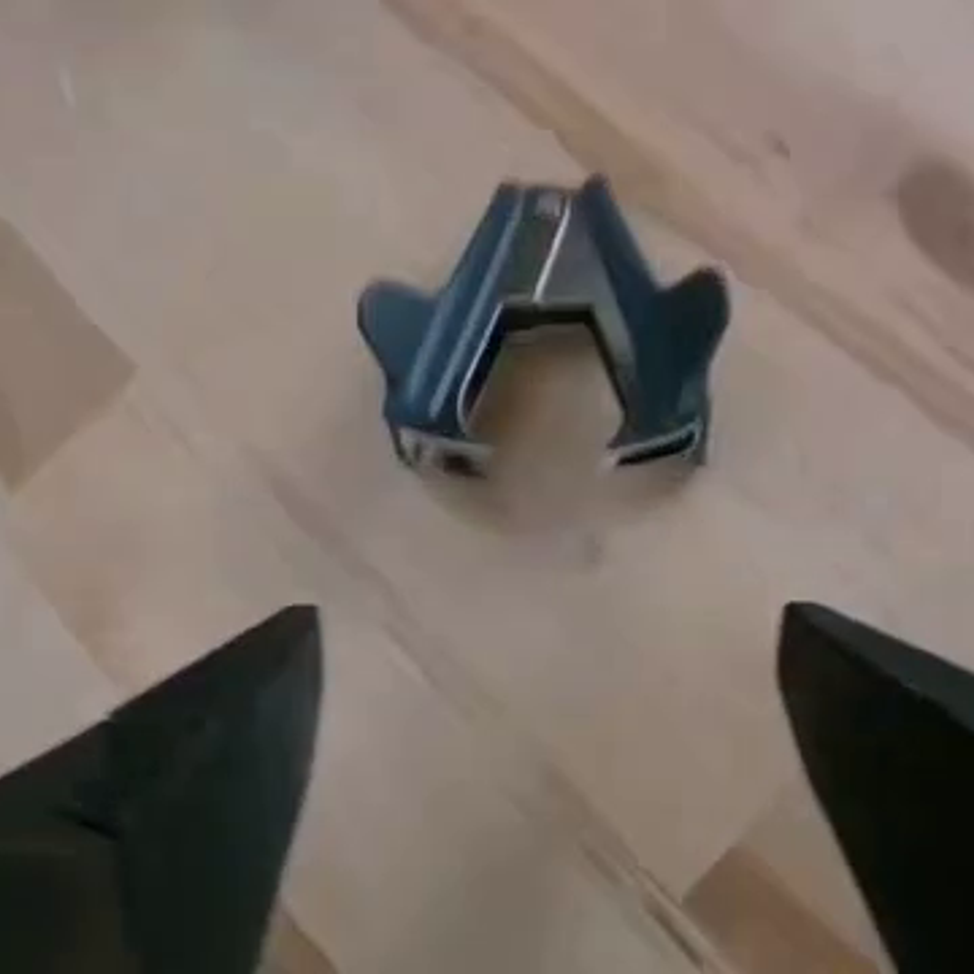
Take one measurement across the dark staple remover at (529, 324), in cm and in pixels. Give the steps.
Real span ≈ 5.8 cm
Edges: (364, 333), (726, 315)
Span in the image = √((726 − 364)² + (333 − 315)²) = 362 px
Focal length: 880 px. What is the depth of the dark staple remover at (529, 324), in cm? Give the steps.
Distance from the camera = focal length × real span ÷ span in the image = 880 × 5.8 ÷ 362 = 14.1 cm
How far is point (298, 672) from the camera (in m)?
0.09
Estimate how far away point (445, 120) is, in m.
0.17
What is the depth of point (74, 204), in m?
0.17
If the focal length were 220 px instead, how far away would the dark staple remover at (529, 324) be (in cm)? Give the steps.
Distance from the camera = focal length × real span ÷ span in the image = 220 × 5.8 ÷ 362 = 3.5 cm
